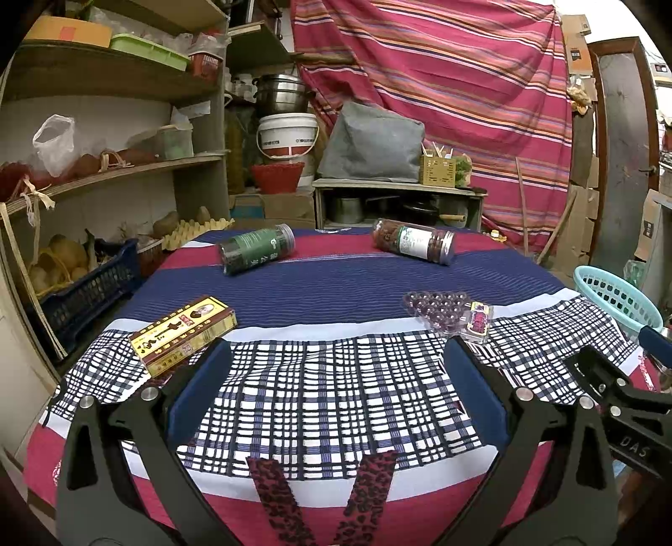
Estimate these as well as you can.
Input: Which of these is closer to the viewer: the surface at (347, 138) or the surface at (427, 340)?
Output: Between the surface at (347, 138) and the surface at (427, 340), the one closer to the camera is the surface at (427, 340).
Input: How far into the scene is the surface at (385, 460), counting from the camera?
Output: The distance between the lens and the surface at (385, 460) is 134 millimetres.
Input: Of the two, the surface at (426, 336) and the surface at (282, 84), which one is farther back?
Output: Of the surface at (426, 336) and the surface at (282, 84), the one with the larger depth is the surface at (282, 84).
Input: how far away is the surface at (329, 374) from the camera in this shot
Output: From the lens, the surface at (329, 374) is about 215 millimetres away.
